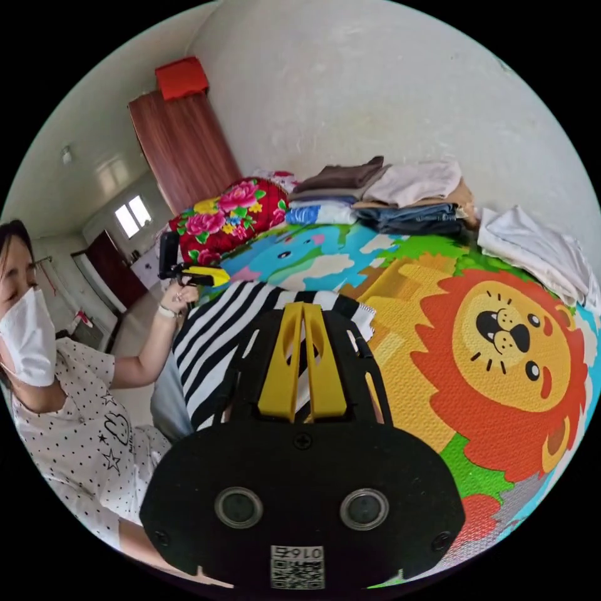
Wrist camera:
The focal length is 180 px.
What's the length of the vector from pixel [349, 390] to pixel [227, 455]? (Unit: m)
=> 0.050
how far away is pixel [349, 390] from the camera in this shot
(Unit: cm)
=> 6.5
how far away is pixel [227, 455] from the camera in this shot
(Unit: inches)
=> 1.5
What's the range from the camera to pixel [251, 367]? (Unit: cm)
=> 7.4
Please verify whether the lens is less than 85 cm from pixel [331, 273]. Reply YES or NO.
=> YES
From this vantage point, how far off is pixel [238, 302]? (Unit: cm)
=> 45.3
